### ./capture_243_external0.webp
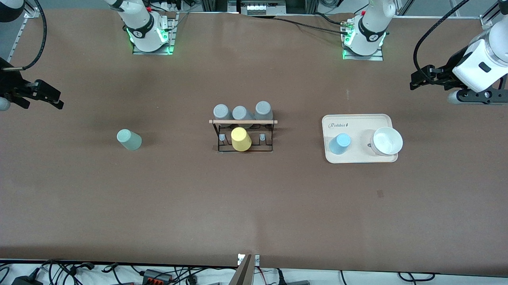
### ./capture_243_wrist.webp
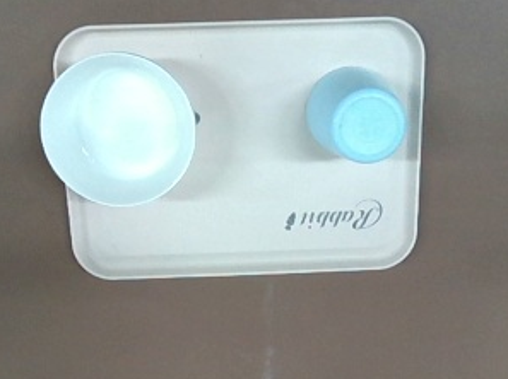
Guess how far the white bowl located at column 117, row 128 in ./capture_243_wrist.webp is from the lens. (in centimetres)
54.7
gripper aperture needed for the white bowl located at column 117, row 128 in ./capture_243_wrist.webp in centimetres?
12.0
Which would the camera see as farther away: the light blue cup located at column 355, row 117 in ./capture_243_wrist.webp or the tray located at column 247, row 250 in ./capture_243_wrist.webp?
tray
